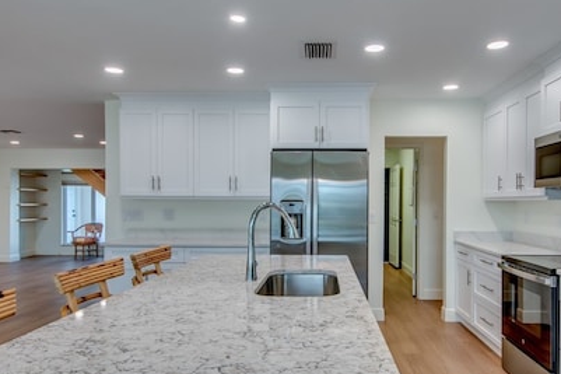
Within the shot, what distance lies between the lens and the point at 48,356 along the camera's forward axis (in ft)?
3.44

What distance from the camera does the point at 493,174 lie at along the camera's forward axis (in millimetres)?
4204

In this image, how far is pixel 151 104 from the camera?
495cm

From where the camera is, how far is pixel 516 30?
2825 mm

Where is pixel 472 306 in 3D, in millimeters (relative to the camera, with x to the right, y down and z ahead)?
(1877, 1162, 4009)

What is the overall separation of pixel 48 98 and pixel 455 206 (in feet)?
15.2

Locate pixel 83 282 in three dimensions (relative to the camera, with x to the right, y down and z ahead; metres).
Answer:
(-0.91, 0.45, 2.16)

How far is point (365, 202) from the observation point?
4.23 m

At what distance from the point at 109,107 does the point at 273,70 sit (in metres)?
2.24

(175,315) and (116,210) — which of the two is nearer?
(175,315)

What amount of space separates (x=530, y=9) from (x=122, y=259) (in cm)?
284

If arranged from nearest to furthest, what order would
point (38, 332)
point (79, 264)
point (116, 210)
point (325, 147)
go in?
point (38, 332), point (325, 147), point (116, 210), point (79, 264)

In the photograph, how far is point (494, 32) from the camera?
9.47 ft

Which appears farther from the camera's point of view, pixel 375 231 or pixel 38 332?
pixel 375 231

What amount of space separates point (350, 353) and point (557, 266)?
218cm

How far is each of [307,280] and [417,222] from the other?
3847mm

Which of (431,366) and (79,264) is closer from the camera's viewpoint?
(431,366)

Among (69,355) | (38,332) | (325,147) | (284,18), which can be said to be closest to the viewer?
(69,355)

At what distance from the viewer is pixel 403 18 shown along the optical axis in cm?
273

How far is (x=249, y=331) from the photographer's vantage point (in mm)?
1201

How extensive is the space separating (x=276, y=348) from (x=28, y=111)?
5977 millimetres

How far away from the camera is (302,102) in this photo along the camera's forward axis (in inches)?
174

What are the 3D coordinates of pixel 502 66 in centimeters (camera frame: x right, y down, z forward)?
(186, -100, 354)
